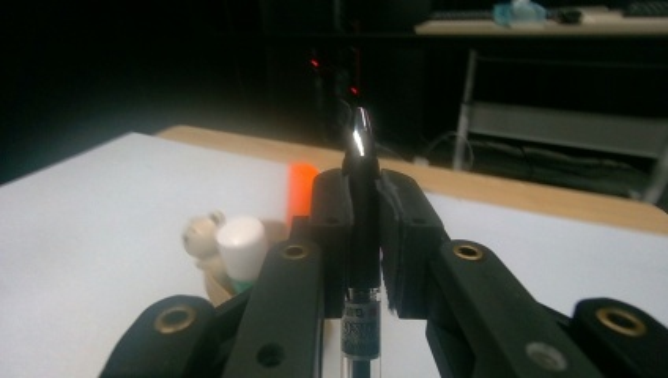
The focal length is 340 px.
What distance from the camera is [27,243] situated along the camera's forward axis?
0.367 meters

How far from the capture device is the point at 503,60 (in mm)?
1389

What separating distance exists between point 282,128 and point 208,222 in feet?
4.624

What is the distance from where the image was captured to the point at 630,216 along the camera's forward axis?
0.358 meters

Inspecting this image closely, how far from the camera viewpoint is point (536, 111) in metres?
1.437

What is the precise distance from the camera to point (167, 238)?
357 millimetres

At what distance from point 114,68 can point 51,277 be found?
3.436 ft

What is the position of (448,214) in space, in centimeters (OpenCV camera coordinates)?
(12.0, 2.7, 35.6)

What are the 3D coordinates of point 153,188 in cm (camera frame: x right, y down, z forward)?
(-23.9, -0.1, 45.4)

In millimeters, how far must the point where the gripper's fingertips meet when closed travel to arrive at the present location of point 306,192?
78

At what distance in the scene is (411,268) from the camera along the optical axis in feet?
0.250

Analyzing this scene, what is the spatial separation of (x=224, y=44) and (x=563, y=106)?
141.5cm

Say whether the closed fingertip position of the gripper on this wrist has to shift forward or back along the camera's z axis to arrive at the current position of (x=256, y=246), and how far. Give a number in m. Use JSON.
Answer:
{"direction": "forward", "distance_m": 0.064}

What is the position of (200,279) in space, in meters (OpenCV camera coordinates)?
(-0.117, 0.080, 0.302)

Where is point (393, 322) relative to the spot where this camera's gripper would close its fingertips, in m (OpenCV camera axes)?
(0.035, 0.091, 0.137)

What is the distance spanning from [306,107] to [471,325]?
1.630 metres

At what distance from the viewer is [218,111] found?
1.489 metres

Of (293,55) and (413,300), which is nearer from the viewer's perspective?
(413,300)

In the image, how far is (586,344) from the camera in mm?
54

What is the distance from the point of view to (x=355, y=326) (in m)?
0.089

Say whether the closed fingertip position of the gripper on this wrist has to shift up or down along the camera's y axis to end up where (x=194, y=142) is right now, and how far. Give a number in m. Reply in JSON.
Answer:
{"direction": "up", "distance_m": 0.091}

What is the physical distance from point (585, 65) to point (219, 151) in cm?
139.4

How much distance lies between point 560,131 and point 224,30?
1466 millimetres

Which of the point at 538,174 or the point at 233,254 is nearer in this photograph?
the point at 233,254

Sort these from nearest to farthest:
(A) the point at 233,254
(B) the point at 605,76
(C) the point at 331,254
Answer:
(C) the point at 331,254
(A) the point at 233,254
(B) the point at 605,76

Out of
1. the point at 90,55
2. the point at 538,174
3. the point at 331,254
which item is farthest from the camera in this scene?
the point at 538,174

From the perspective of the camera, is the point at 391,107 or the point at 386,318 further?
the point at 391,107
